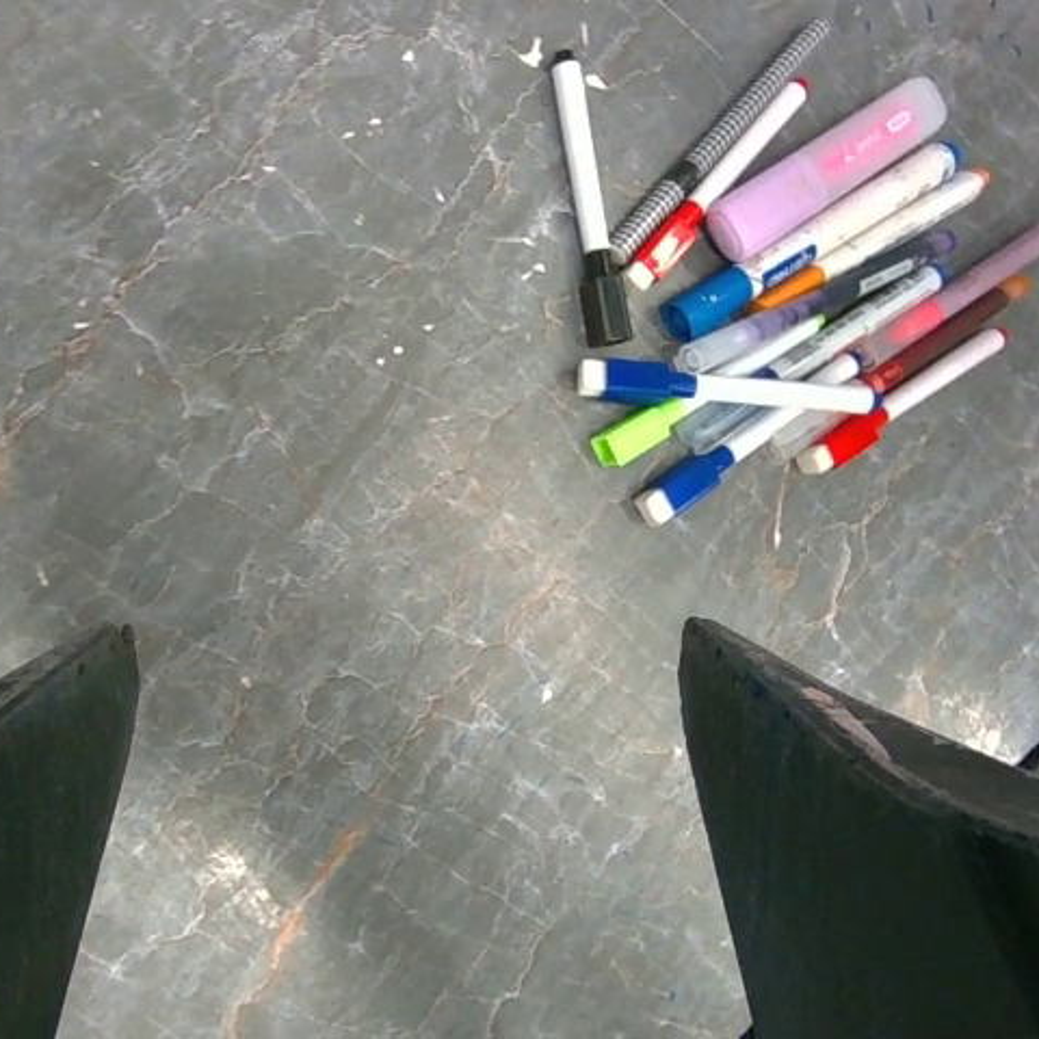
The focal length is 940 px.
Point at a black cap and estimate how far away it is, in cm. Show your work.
Pixel: (600, 282)
Endpoints: (594, 252), (611, 344)
Span in pixels = √((611 − 594)² + (344 − 252)²) = 94 px
True span ≈ 3.2 cm
Depth = focal length × true span ÷ span in pixels = 940 × 3.2 ÷ 94 = 32.0 cm
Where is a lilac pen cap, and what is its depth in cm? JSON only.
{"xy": [780, 200], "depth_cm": 33.9}
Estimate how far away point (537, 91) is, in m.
0.331
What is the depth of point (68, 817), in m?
0.118
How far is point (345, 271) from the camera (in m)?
0.313
